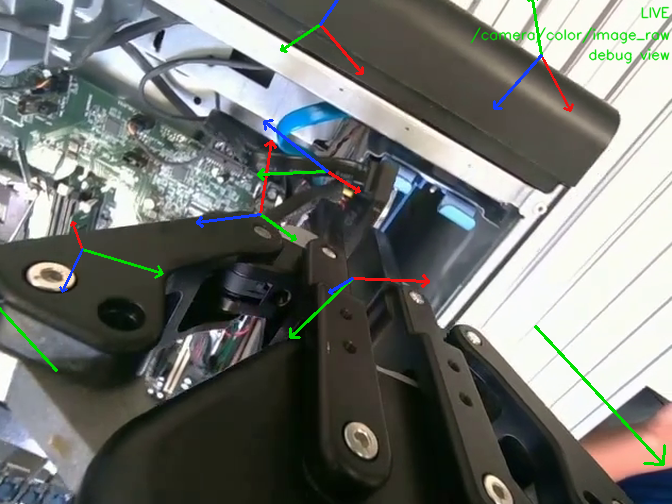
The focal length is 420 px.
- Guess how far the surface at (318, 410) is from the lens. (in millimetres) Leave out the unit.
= 67
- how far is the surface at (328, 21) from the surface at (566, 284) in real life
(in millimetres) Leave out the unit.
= 307
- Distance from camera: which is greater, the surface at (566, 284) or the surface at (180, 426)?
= surface at (566, 284)
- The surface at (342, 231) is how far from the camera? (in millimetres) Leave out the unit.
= 144
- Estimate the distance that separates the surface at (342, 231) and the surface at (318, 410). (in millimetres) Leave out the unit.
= 84
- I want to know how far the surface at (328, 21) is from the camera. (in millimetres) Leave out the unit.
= 144
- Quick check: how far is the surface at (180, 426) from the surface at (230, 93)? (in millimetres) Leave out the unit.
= 202
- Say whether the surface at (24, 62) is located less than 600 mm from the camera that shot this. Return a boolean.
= True
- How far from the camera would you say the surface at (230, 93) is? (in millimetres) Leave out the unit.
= 227
